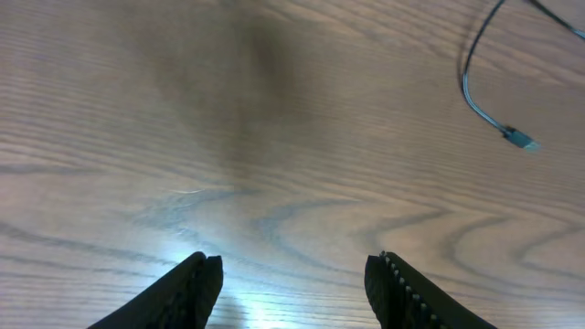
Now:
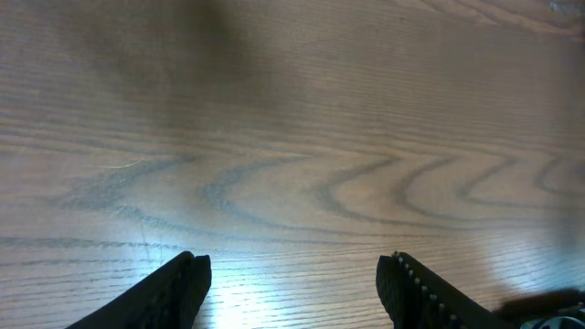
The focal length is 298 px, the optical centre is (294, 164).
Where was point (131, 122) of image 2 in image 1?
[202, 153]
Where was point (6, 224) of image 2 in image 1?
[89, 232]
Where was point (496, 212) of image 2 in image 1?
[556, 282]
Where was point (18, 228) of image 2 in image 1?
[97, 237]
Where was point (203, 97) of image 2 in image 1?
[267, 136]
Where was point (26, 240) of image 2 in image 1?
[101, 249]
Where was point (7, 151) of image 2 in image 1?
[100, 168]
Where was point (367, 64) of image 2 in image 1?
[424, 116]
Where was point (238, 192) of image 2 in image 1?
[288, 228]
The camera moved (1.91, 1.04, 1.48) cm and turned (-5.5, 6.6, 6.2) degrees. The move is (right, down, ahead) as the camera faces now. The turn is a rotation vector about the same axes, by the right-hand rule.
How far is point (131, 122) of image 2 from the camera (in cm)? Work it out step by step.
In image 1: (202, 153)
Lens distortion: small
Without the rotation = (202, 153) rotated by (5.5, -6.6, -6.2) degrees = (160, 136)
Shift in x = 160 − 131 = 29 px
Pixels from centre = 160 − 294 = -134 px
Depth = (focal length × move right − pixels from centre × move ahead) / shift = (298 × 1.91 − (-134) × 1.48) / 29 = (569.18 − (-198.32)) / 29 = 767.5 / 29 = 26.5 cm
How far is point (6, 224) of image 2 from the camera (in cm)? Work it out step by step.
In image 1: (89, 232)
Lens distortion: small
Without the rotation = (89, 232) rotated by (5.5, -6.6, -6.2) degrees = (47, 232)
Shift in x = 47 − 6 = 41 px
Pixels from centre = 47 − 294 = -247 px
Depth = (focal length × move right − pixels from centre × move ahead) / shift = (298 × 1.91 − (-247) × 1.48) / 41 = (569.18 − (-365.56)) / 41 = 934.74 / 41 = 22.8 cm
